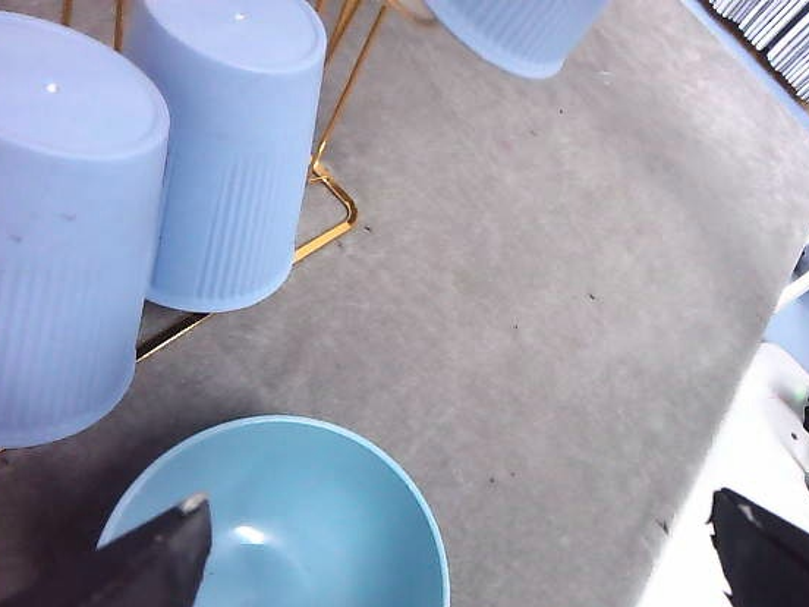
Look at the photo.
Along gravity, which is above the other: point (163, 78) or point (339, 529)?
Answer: point (163, 78)
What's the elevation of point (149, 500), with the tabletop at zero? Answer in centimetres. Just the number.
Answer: 5.0
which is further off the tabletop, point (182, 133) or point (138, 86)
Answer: point (138, 86)
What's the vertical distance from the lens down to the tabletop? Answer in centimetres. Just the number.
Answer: 28.9
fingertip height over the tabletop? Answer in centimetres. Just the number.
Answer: 18.3
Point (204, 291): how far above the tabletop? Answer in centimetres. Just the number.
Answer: 5.5
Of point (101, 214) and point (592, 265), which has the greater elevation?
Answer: point (101, 214)
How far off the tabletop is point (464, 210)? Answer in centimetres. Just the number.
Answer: 0.0
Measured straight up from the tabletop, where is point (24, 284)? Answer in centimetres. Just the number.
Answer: 11.4
